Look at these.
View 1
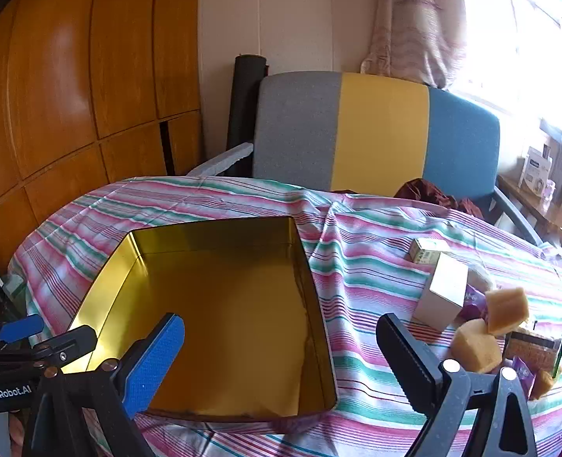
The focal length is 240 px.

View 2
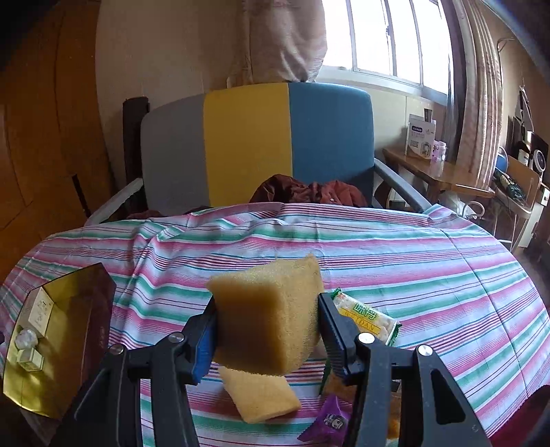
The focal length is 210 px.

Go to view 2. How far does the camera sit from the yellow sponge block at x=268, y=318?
Estimated at 7.8 cm.

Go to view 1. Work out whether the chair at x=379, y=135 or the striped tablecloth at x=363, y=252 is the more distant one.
The chair sits farther back.

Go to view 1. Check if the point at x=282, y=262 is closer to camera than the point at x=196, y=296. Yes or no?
No.

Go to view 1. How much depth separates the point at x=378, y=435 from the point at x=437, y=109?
The point at x=437, y=109 is 60.3 cm farther back.

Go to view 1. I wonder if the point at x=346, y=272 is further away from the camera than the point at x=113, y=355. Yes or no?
Yes.

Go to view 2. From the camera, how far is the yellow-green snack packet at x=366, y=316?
Looks like 23.2 cm.

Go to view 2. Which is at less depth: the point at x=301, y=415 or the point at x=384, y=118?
It looks like the point at x=301, y=415 is nearer.

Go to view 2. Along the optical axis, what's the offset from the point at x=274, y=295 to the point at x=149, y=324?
16.8 cm, approximately.

